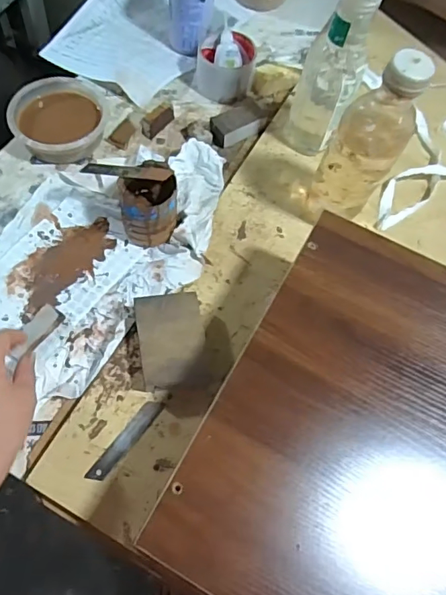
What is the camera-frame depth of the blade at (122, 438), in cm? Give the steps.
Opposite edges: (158, 401), (93, 479)
Real size parallel to the image plane ≈ 10.1 cm
Apparent size = √((158 - 93)² + (479 - 401)²) = 102 px
Focal length ≈ 490 px
Distance = focal length × real size / apparent size = 490 × 10.1 / 102 = 48.5 cm
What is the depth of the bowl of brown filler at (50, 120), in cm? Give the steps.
Opposite edges: (6, 120), (106, 120)
Real size parallel to the image plane ≈ 13.4 cm
Apparent size = 106 - 6 = 100 px
Distance = focal length × real size / apparent size = 490 × 13.4 / 100 = 65.7 cm
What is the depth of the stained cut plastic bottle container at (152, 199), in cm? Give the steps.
Opposite edges: (148, 160), (148, 248)
Real size parallel to the image plane ≈ 10.2 cm
Apparent size = 248 - 160 = 88 px
Distance = focal length × real size / apparent size = 490 × 10.2 / 88 = 56.8 cm
